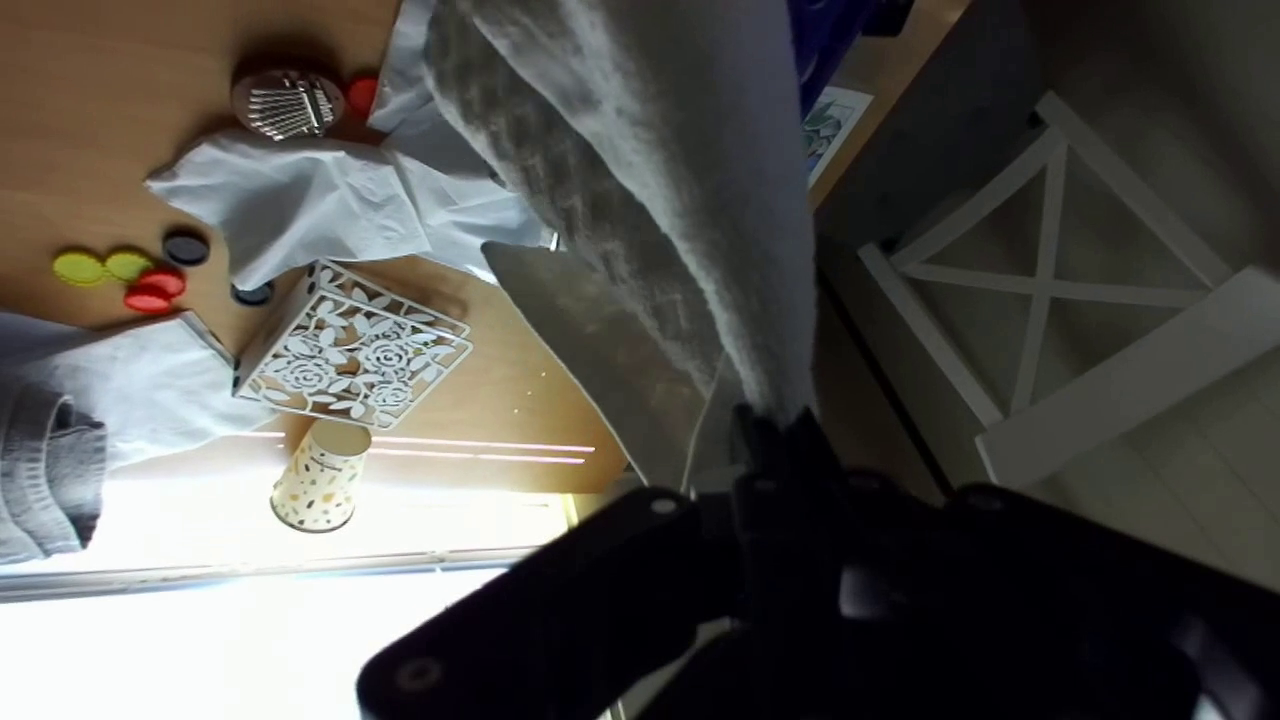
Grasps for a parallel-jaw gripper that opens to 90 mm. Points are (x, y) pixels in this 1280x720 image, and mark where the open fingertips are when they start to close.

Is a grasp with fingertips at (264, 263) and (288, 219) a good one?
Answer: No

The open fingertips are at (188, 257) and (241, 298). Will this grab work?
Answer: No

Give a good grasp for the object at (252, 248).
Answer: [[214, 259], [301, 261]]

